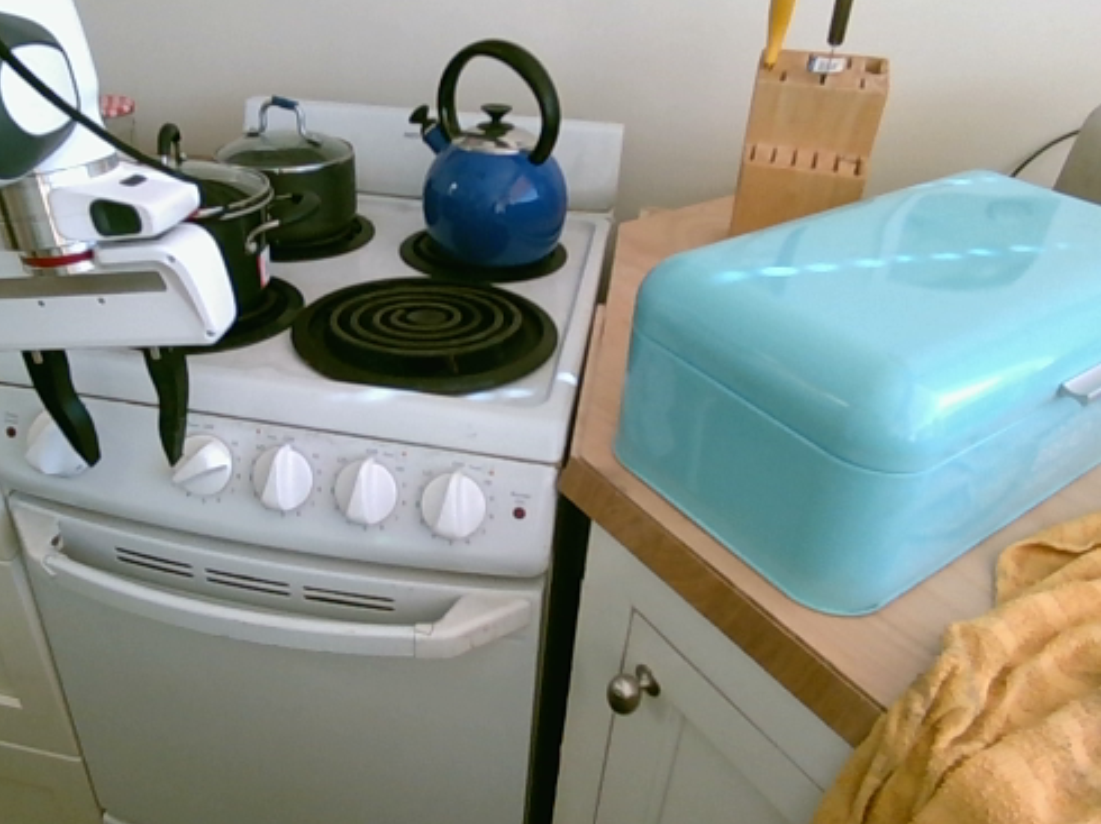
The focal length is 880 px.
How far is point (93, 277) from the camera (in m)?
0.58
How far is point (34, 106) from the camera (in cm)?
45.7
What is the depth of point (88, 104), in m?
0.54
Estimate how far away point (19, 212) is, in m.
0.53
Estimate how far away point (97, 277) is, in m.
0.58
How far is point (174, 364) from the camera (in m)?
0.60
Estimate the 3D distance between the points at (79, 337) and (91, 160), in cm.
12.2
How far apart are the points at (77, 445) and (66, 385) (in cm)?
4.6
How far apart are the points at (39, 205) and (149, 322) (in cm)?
9.7
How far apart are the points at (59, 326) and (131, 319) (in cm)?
5.4
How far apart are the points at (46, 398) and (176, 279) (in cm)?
15.5
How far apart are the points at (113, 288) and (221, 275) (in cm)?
6.9
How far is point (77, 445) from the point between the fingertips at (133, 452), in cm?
4.0
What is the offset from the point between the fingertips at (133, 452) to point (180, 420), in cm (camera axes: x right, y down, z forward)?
4.3, -2.5, -2.7
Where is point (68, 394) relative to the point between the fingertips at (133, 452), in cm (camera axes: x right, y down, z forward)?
-4.2, -4.4, -1.6
